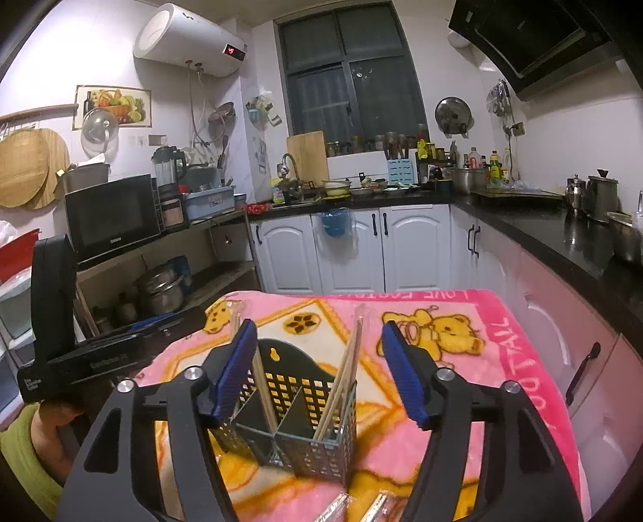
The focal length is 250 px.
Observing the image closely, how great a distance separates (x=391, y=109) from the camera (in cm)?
165.4

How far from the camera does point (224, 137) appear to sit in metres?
1.670

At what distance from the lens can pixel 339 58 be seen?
1.610 m

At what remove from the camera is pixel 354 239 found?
1445mm

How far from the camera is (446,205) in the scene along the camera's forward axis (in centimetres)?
121.2

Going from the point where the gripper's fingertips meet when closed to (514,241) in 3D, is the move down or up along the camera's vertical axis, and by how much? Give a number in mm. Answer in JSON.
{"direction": "up", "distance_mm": 96}

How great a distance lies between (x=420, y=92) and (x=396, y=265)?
1.432 meters

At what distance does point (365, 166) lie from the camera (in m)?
1.779

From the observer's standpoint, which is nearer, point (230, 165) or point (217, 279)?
point (217, 279)

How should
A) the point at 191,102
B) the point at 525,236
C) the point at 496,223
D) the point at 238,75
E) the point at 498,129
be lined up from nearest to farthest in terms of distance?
1. the point at 525,236
2. the point at 496,223
3. the point at 498,129
4. the point at 191,102
5. the point at 238,75

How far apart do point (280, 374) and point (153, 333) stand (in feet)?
0.507

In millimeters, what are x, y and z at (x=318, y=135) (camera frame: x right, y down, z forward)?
(-8, -1034, 1801)

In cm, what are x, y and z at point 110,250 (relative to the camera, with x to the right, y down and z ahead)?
(-77.2, -4.9, 66.9)

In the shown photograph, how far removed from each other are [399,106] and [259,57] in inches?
53.71

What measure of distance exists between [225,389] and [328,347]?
0.408 m

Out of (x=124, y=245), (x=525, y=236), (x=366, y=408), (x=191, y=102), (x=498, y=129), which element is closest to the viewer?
(x=366, y=408)

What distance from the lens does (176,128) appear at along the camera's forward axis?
130.8 centimetres

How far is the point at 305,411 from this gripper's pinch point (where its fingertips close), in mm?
180

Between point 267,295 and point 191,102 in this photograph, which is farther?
point 191,102

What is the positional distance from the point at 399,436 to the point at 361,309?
342 mm

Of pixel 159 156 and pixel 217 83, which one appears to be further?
pixel 217 83

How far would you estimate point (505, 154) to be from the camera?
1189 millimetres

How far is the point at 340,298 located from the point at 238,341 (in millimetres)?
564

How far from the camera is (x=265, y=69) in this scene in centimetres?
168.1

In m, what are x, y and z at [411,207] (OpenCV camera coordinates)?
(0.512, -0.314, 1.279)

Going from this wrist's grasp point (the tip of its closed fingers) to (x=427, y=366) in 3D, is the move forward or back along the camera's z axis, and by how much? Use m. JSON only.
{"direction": "back", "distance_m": 0.048}

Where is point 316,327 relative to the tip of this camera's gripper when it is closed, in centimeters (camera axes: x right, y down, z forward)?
(-0.9, 10.5, 40.9)
